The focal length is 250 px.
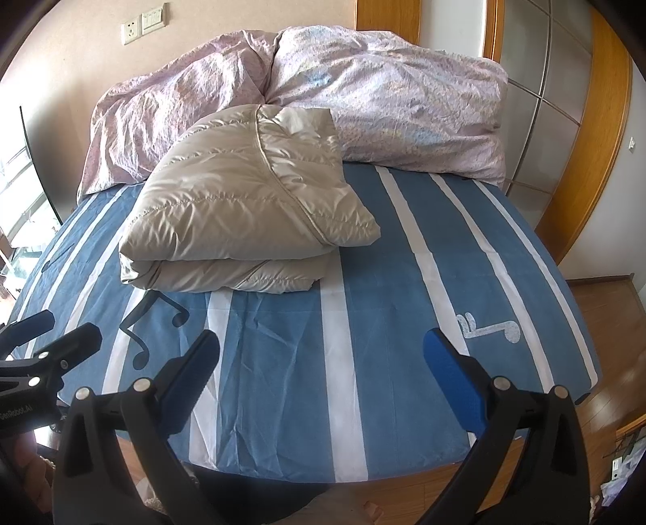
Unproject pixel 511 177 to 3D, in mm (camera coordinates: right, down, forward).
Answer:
(971, -438, 934)

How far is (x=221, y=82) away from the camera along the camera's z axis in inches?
15.79

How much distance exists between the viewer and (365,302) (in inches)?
10.75

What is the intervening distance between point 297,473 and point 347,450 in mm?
48

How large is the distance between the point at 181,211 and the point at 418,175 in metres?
0.48

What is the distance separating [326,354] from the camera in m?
0.23

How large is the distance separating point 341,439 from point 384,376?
74mm

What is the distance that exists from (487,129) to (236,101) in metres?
0.59

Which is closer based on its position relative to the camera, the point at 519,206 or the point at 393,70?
the point at 393,70

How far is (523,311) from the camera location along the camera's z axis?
0.840 feet

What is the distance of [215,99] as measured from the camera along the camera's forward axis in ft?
1.37

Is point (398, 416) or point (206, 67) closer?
point (398, 416)

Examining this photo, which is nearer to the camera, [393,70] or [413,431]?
[413,431]

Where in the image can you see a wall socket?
(131,30)

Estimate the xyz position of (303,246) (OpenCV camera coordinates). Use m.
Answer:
(-0.018, -0.016, 0.235)

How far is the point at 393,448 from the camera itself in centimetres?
16.6

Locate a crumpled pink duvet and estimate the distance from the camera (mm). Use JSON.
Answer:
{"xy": [384, 93], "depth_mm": 403}

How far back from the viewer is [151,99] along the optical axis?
0.40m

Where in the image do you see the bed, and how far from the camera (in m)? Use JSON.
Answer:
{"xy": [403, 323], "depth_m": 0.254}

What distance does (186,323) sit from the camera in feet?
0.81
